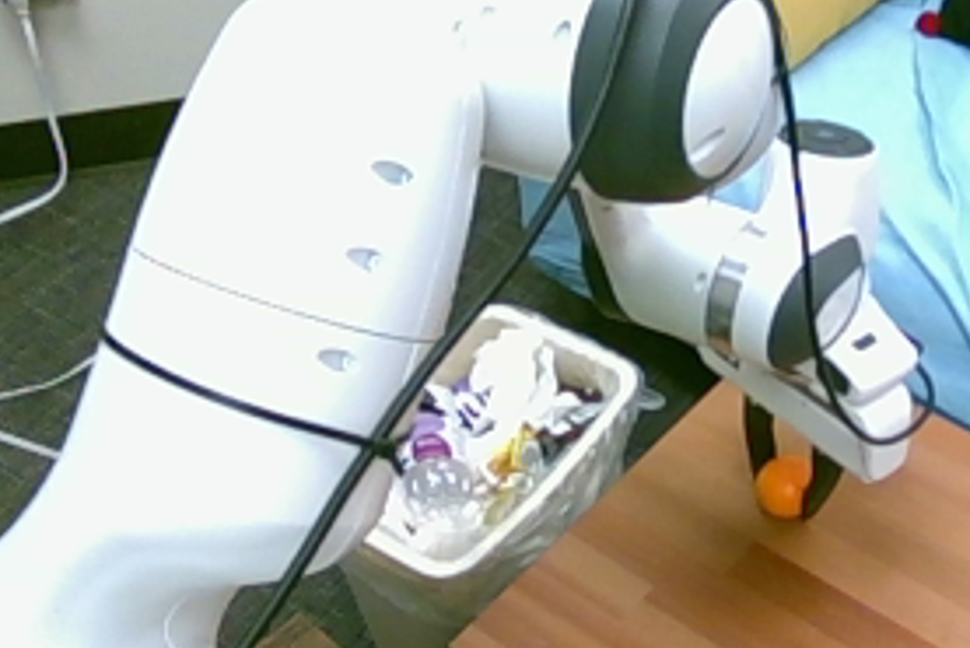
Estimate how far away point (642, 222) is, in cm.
90.4
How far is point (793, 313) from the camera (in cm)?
88.5
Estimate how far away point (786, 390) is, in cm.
107.9
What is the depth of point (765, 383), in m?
1.098
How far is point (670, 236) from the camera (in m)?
0.914
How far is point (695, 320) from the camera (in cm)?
91.7
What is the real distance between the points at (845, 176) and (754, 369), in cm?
22.4
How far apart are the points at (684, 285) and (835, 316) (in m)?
0.102
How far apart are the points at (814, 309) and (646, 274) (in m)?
0.114
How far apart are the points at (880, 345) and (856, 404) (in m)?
0.047
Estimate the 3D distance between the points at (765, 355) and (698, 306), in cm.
5.4
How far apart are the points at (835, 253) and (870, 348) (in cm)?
12.2
